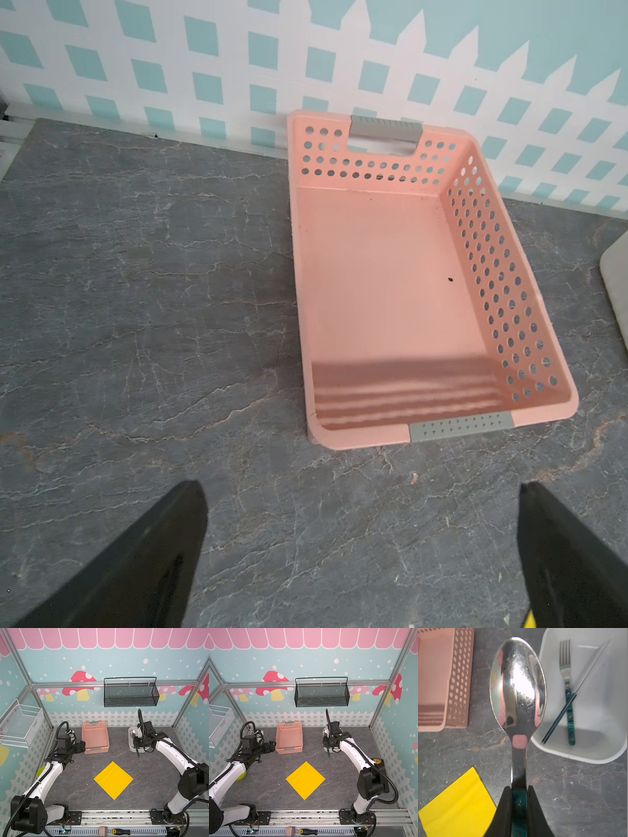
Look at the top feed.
Is the pink basket located at x=481, y=244 located on the left relative to the gripper in this image? Write 1 for yes and 0 for no.
=> 0
How far ahead, along the approach direction, is the pink basket located at x=481, y=244 from the gripper fingers, in centimeters? Digits only.
=> 30
